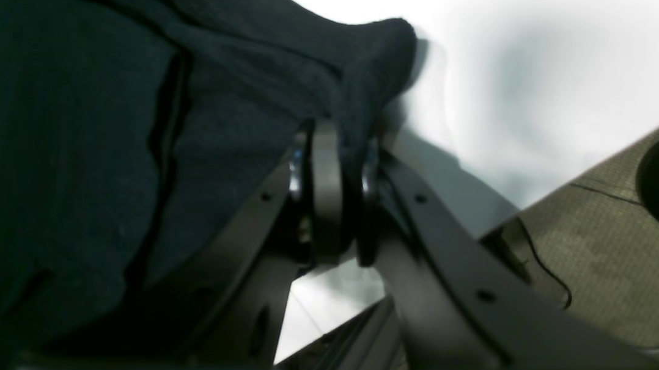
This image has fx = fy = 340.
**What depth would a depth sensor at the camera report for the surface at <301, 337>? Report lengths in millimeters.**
169mm.

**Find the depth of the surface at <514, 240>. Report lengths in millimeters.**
705mm.

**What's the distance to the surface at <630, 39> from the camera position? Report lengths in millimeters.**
89mm.

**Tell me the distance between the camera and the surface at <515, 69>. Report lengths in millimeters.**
102mm.

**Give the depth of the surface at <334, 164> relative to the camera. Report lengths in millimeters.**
96mm.

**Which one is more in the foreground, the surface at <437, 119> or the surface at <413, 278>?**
The surface at <413, 278>.

